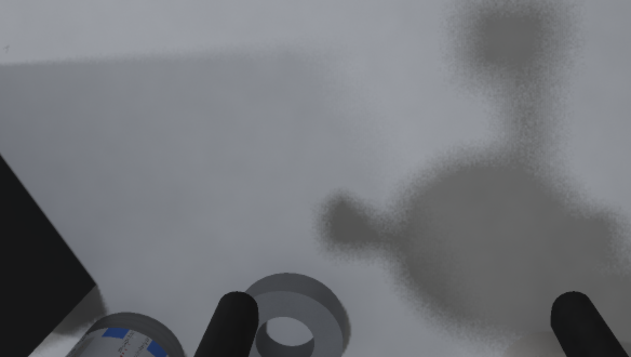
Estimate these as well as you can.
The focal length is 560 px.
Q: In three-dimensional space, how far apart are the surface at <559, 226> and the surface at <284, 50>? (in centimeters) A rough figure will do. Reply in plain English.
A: In the real scene, the surface at <559, 226> and the surface at <284, 50> are separated by 17 cm, point to point.
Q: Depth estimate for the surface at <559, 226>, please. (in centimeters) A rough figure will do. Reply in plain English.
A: The distance between the camera and the surface at <559, 226> comes out to 29 cm.
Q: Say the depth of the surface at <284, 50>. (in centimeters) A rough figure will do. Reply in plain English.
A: Relative to the camera, the surface at <284, 50> sits at a depth of 28 cm.
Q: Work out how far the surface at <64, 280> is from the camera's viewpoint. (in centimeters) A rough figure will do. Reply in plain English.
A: The depth of the surface at <64, 280> is 31 cm.
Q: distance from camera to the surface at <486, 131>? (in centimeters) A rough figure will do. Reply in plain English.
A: The photo places the surface at <486, 131> at a depth of 28 cm.
